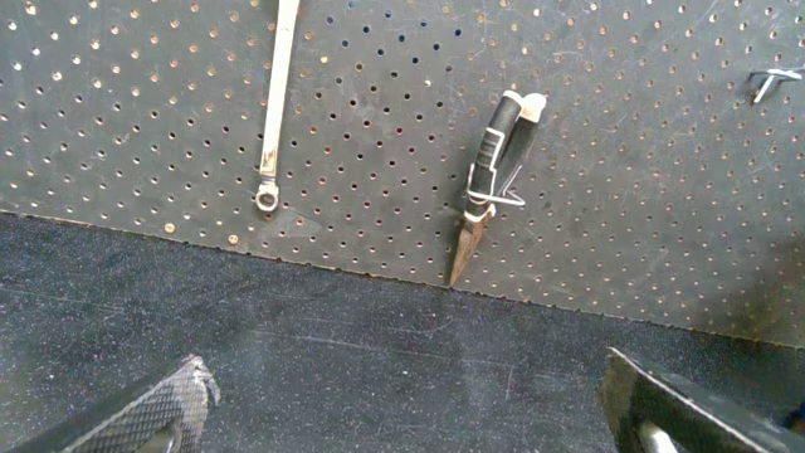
How far is the slim silver wrench @ (273, 102) from the end effector fingertips? Roughly is fine. 26 cm
